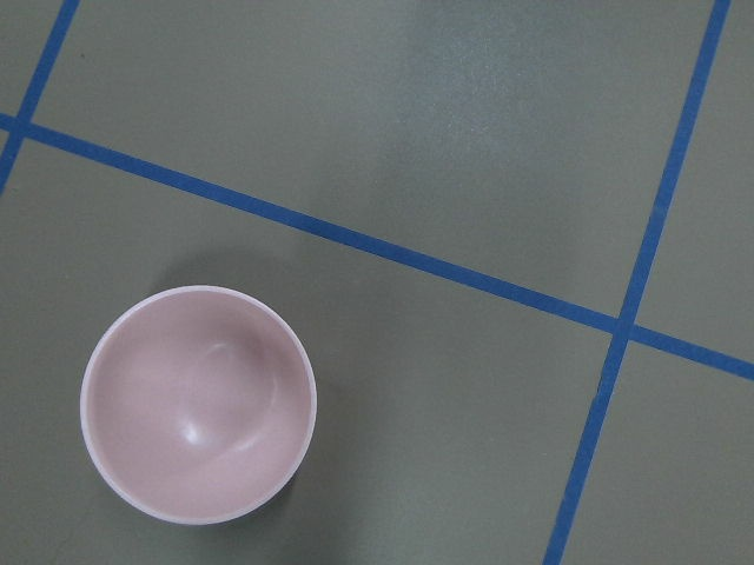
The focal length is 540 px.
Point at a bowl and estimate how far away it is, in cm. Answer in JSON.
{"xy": [200, 393], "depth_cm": 32.6}
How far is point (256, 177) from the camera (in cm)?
34.6
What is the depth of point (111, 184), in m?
0.34
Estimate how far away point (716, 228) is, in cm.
34.5
